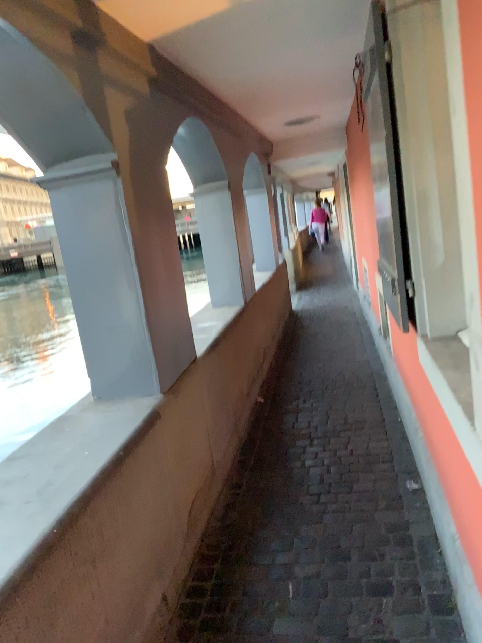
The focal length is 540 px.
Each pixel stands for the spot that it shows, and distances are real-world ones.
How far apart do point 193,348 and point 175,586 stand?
1166mm

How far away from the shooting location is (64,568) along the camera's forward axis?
132 centimetres

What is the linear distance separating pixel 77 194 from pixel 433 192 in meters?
1.36

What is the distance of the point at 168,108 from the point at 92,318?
1.17 m

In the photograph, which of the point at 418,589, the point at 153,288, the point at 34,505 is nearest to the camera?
the point at 34,505

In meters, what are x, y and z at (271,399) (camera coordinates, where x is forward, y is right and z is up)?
(4.13, 0.24, -0.60)

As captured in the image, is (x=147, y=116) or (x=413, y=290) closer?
(x=413, y=290)

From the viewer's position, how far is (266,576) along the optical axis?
2.11m

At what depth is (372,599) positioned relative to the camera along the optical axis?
190 cm

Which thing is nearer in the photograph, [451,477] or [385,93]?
[451,477]

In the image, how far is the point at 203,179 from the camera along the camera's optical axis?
3.84 meters

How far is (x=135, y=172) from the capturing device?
86.3 inches

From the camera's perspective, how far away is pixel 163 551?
197cm

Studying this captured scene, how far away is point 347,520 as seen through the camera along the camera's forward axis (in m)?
2.39

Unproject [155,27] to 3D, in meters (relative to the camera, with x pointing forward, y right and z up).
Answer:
(2.12, -0.34, 1.17)

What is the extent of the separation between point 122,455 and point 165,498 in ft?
1.24

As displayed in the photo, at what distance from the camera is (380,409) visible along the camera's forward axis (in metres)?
3.62

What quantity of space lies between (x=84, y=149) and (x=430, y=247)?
4.44 feet

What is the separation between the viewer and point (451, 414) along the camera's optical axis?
65.0 inches

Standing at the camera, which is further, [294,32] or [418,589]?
[294,32]

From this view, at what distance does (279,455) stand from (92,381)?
133 centimetres

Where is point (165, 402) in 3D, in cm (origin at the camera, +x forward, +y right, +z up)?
(223, -31, -33)

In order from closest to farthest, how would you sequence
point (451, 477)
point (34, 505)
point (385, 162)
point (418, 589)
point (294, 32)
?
point (34, 505)
point (451, 477)
point (418, 589)
point (385, 162)
point (294, 32)
